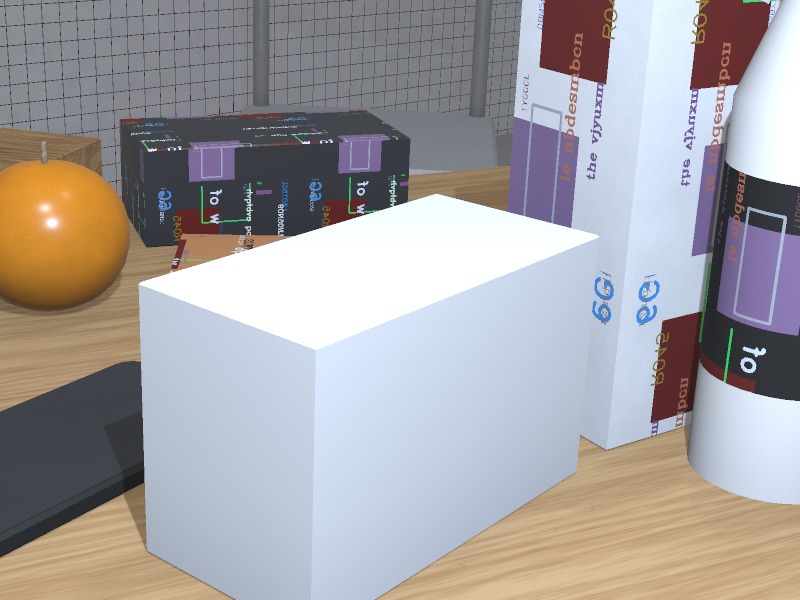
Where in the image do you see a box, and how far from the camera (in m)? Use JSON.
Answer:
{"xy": [361, 396], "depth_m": 0.362}

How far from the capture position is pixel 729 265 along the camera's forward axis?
450 millimetres

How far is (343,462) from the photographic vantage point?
1.191 feet

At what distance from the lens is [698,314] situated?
1.640 ft

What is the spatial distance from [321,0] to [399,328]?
129.71 inches

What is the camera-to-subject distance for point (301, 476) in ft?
1.172

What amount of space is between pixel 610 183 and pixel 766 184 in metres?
0.059

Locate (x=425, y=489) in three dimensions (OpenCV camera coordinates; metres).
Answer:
(0.008, 0.058, 0.400)

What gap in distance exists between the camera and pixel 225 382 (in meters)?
0.368

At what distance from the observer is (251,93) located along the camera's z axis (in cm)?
348.0

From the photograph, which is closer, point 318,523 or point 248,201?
point 318,523

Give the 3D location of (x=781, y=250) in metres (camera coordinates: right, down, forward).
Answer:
(0.127, -0.016, 0.433)

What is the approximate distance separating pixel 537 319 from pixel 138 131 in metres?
0.364

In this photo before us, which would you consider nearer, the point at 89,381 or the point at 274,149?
the point at 89,381

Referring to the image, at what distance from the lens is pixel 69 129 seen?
3.145 metres

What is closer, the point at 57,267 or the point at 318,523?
the point at 318,523

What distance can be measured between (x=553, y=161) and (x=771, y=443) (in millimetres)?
130

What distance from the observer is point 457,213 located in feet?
1.516
